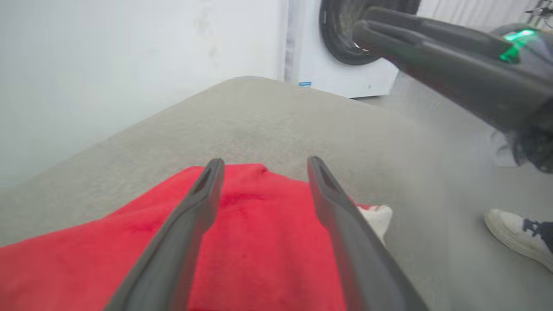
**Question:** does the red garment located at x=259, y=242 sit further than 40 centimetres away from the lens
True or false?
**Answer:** False

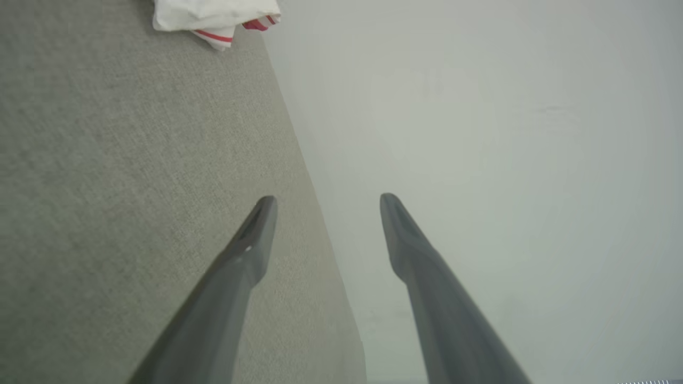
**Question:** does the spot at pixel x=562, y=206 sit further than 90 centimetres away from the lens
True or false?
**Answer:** False

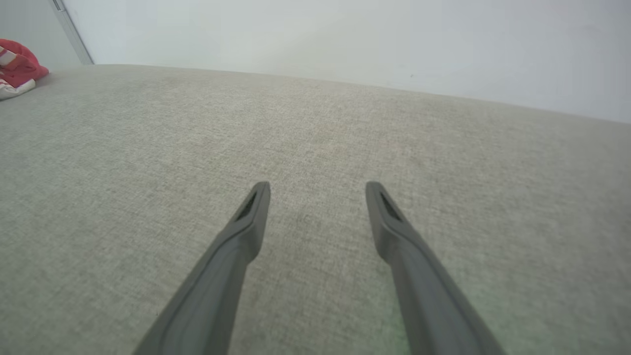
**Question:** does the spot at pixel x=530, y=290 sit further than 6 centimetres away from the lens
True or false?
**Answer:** True

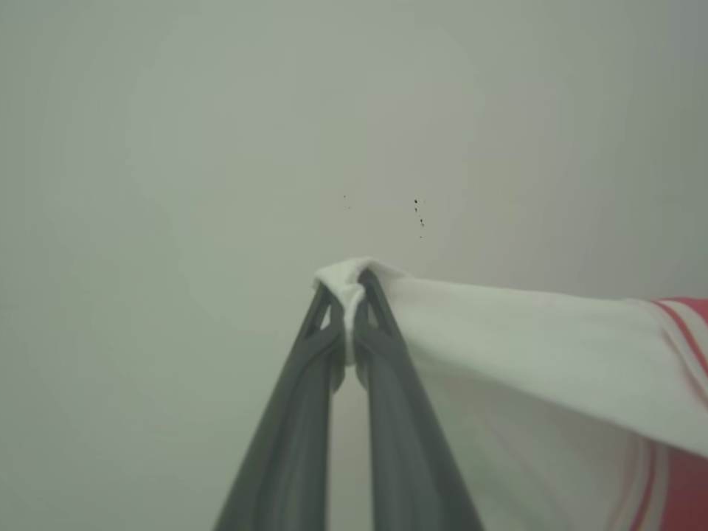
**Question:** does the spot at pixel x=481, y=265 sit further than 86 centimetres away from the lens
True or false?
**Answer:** False

